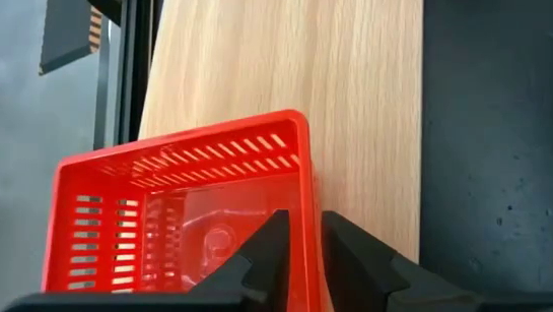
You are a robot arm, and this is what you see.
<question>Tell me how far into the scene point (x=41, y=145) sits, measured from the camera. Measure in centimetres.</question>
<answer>181.4</answer>
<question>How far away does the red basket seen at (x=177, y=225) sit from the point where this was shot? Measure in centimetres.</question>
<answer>20.9</answer>
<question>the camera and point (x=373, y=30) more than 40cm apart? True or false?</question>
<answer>False</answer>
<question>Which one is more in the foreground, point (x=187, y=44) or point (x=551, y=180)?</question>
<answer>point (x=551, y=180)</answer>
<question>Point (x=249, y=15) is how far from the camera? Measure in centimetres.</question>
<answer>24.1</answer>
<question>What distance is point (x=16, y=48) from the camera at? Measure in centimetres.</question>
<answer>211.4</answer>
